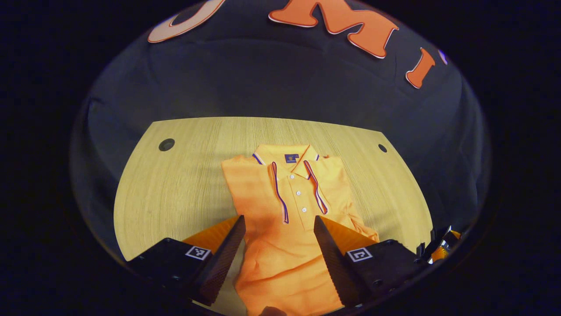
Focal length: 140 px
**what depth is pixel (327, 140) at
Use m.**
The camera is 0.476 metres from pixel (327, 140).

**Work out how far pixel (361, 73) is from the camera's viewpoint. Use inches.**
12.5 inches or so.

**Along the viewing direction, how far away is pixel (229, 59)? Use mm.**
Pixel (229, 59) sits about 261 millimetres away.

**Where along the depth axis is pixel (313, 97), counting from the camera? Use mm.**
That's 425 millimetres.

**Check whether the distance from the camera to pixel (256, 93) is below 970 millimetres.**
yes

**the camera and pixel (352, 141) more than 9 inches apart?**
yes

